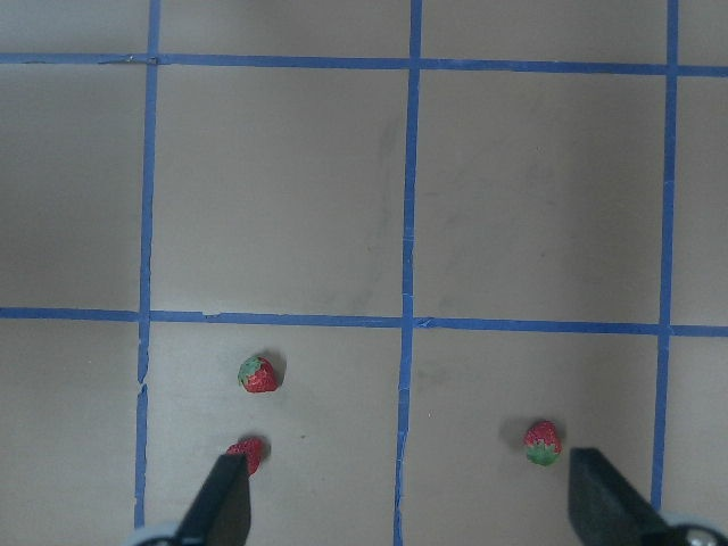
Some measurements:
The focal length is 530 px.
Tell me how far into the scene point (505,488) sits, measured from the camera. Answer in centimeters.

49.1 cm

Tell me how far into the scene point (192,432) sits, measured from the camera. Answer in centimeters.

49.2 cm

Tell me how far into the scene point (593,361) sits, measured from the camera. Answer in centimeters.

48.6 cm

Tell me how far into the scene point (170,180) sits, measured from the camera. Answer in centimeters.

48.6 cm

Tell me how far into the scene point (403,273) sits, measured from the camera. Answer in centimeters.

48.6 cm

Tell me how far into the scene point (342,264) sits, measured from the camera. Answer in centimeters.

48.6 cm

